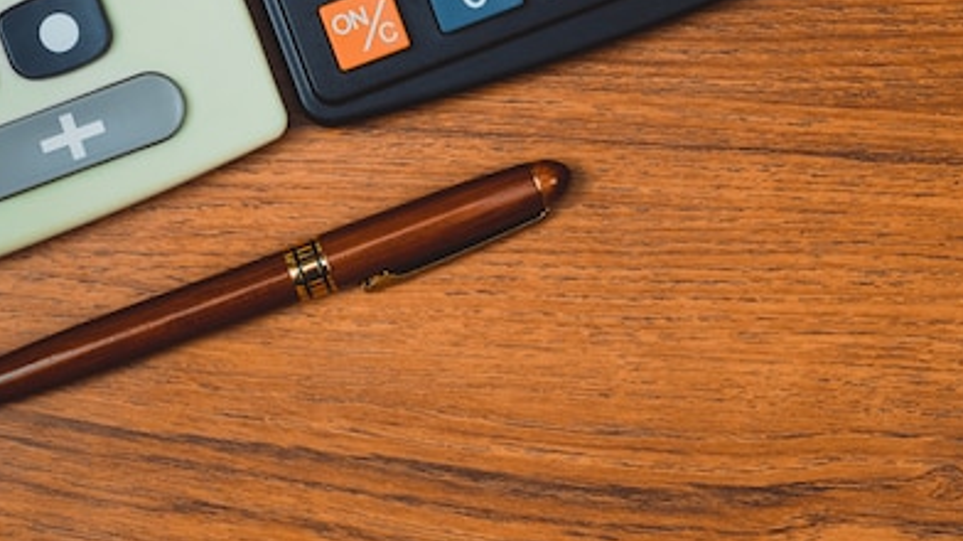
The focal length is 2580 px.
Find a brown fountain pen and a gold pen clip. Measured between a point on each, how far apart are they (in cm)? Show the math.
Brown fountain pen: at (273, 281), depth ~ 51.6 cm
Gold pen clip: at (445, 256), depth ~ 52.3 cm
Offset across the image ~ 3.5 cm
Depth offset = 52.3 - 51.6 = 0.7 cm
Total distance = sqrt(offset across the image**2 + depth offset**2) = sqrt(3.5**2 + 0.7**2) = 3.6 cm
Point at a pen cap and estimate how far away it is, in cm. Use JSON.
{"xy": [443, 222], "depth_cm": 51.8}
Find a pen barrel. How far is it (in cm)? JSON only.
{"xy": [131, 333], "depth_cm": 51.5}
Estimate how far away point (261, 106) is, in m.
0.52
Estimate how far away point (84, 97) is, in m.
0.51
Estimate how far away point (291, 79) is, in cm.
52.3
